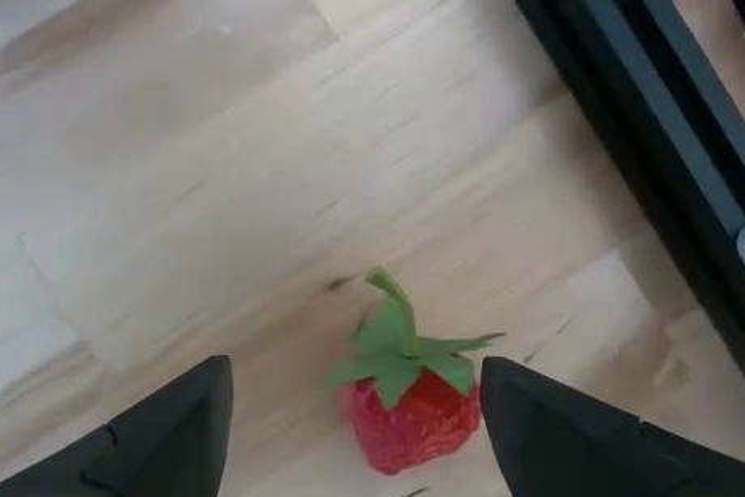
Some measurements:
### How far must the arm move sideways so the gripper is aligned with the strawberry at (413, 413)?
Right by 1.1 cm

### Is the frame rail at (671, 142) less than 5 cm away from the gripper tips or not?
Nope

### Say the depth of the strawberry at (413, 413).
12.4 cm

